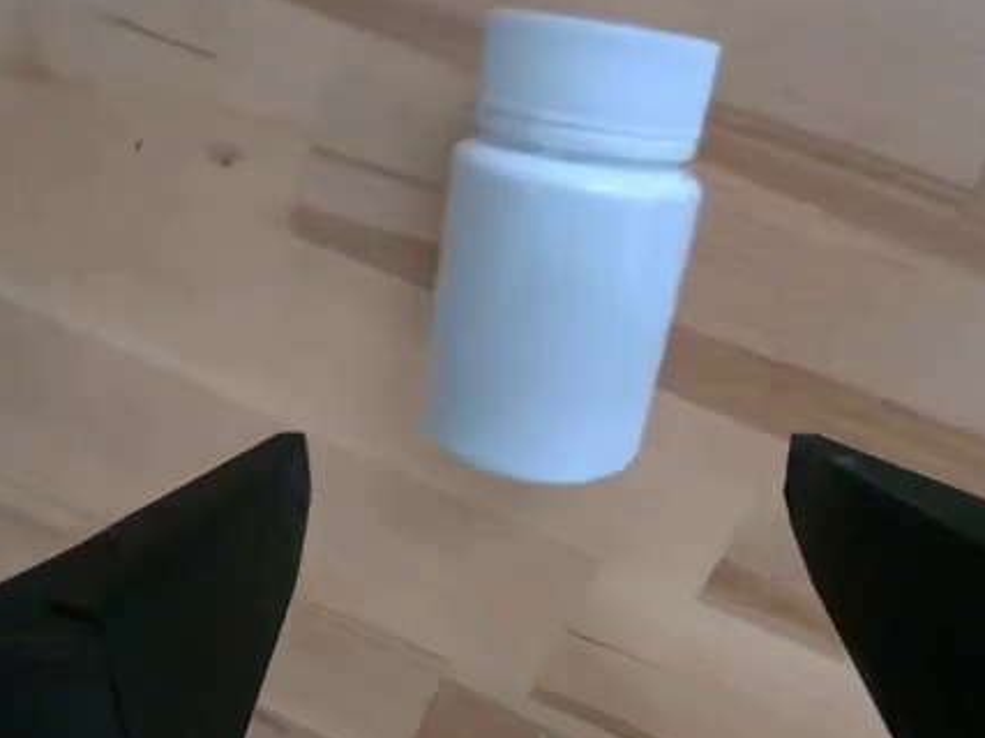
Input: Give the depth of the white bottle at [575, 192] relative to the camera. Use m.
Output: 0.104 meters
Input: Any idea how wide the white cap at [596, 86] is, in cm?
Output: 1.7 centimeters
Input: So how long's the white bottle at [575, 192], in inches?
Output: 2.7 inches
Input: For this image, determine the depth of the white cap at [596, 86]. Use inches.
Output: 4.0 inches
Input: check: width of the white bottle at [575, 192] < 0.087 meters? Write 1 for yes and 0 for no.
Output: 1
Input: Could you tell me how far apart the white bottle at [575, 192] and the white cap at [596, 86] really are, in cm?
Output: 1.4 centimeters
